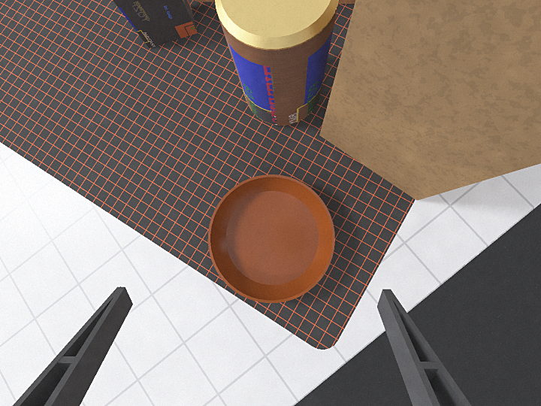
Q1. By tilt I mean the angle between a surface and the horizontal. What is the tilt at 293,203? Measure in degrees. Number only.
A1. 0

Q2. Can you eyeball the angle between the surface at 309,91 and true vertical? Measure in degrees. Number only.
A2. 0

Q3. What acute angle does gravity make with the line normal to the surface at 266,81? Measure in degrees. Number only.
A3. 90

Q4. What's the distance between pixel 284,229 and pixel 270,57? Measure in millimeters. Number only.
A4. 139

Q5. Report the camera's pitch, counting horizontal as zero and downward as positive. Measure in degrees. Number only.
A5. 81

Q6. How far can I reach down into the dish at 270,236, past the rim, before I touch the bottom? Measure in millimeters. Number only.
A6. 16

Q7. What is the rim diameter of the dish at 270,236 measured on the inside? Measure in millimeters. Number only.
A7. 104

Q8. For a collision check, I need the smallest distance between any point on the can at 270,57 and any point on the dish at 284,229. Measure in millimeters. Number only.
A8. 52

